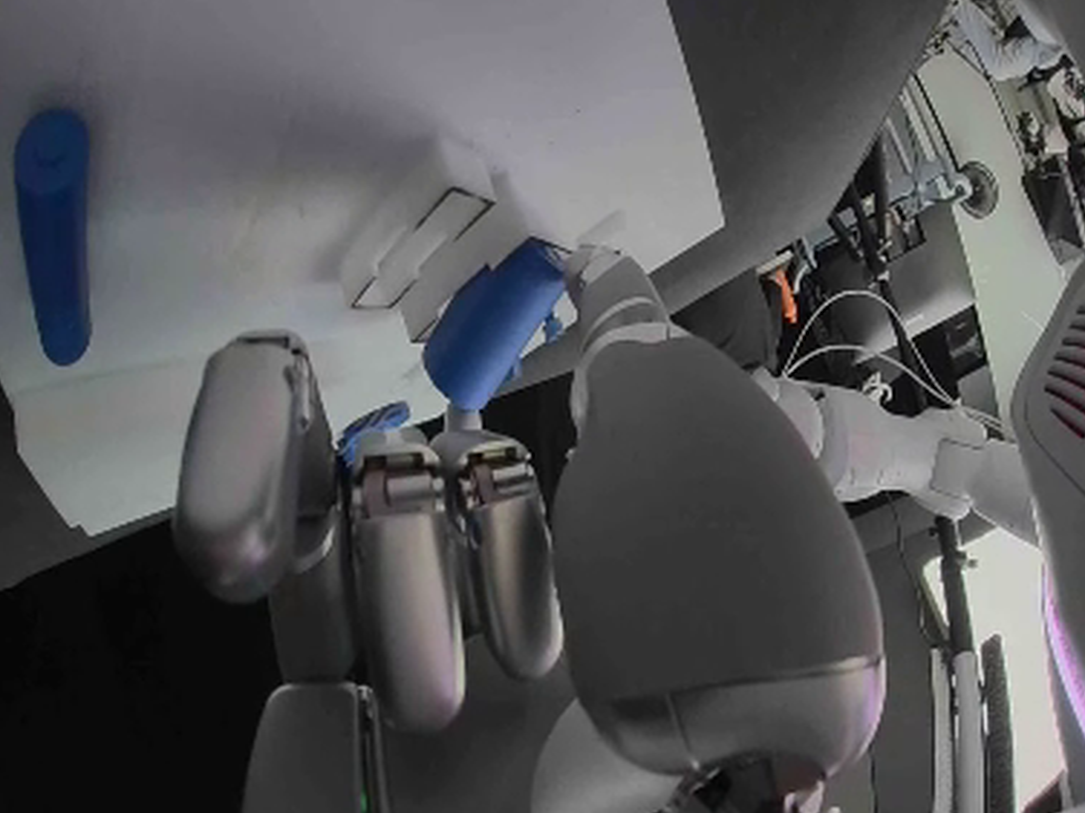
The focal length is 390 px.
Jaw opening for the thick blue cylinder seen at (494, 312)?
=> 2.9cm
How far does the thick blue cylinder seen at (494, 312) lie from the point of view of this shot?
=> 13.6cm
